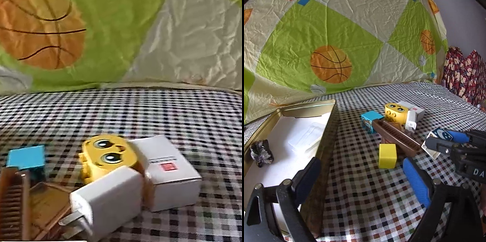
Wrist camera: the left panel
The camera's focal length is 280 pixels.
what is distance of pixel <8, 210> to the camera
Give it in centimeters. 16.0 cm
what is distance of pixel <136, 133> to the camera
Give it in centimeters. 33.4 cm
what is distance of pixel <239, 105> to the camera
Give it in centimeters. 42.2 cm
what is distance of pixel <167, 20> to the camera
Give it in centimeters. 43.0 cm
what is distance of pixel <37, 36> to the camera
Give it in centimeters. 42.9 cm
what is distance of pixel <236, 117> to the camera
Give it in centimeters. 38.2 cm
